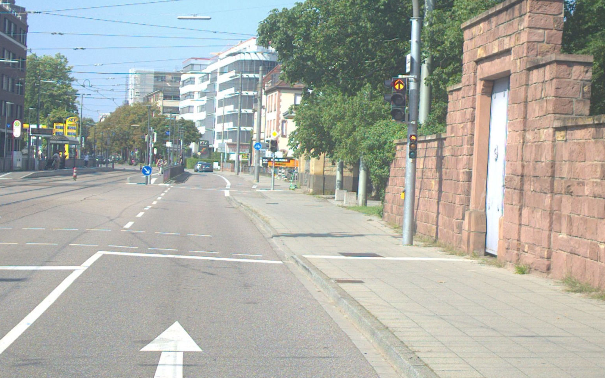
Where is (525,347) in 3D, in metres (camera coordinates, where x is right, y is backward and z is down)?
(1.73, -10.42, 1.22)

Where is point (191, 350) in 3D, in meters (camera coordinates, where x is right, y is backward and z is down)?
(-0.89, -10.78, 1.29)

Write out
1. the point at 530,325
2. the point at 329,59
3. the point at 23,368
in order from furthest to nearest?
the point at 329,59 > the point at 530,325 > the point at 23,368

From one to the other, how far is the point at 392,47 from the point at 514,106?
15091 millimetres

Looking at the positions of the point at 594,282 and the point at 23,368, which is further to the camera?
the point at 594,282

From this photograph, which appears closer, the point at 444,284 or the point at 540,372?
the point at 540,372

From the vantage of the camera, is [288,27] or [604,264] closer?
[604,264]

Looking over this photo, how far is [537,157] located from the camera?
1857 cm

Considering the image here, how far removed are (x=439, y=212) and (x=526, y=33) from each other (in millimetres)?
8105

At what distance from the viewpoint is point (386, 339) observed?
11.1m

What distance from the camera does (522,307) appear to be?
528 inches

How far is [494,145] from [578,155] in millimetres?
5623

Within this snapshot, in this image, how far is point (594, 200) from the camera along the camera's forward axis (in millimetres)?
15676

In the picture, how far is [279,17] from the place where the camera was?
3837 centimetres

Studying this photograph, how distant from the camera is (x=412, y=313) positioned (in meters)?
12.5

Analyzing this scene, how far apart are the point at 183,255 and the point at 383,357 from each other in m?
10.5

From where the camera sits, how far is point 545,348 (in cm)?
1048

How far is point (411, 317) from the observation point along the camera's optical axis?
39.9 ft

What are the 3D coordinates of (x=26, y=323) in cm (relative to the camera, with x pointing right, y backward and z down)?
(-249, -1203, 120)

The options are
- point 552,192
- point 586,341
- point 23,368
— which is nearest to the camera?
point 23,368

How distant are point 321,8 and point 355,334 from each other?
25.3 m

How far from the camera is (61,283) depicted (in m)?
15.4

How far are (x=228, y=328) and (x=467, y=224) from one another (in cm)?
1185
